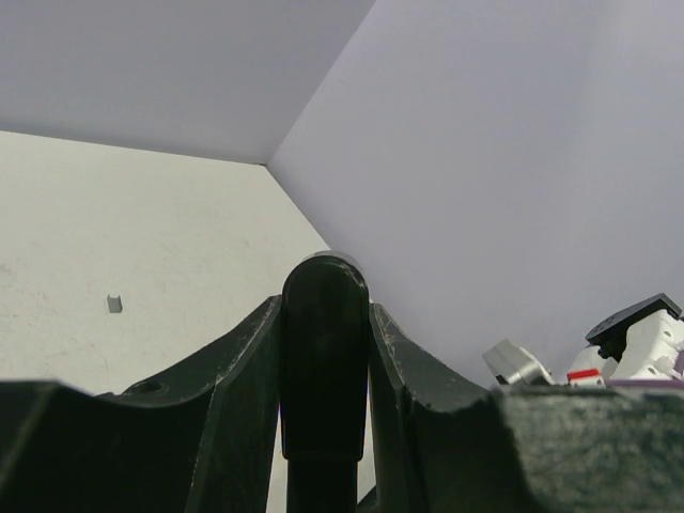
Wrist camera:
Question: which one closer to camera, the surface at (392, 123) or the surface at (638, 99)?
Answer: surface at (638, 99)

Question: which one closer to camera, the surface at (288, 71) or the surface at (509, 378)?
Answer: surface at (509, 378)

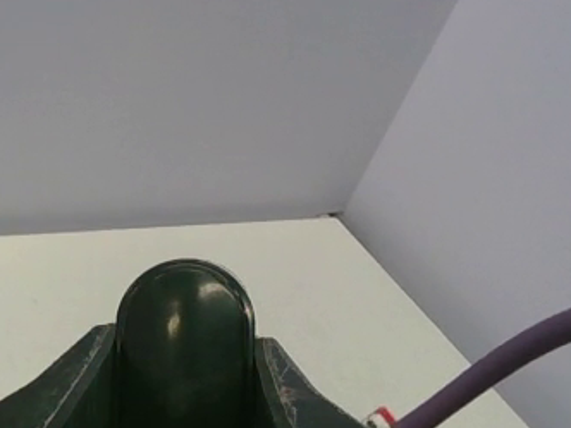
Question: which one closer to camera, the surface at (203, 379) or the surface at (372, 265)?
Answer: surface at (203, 379)

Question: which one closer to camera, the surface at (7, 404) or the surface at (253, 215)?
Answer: surface at (7, 404)

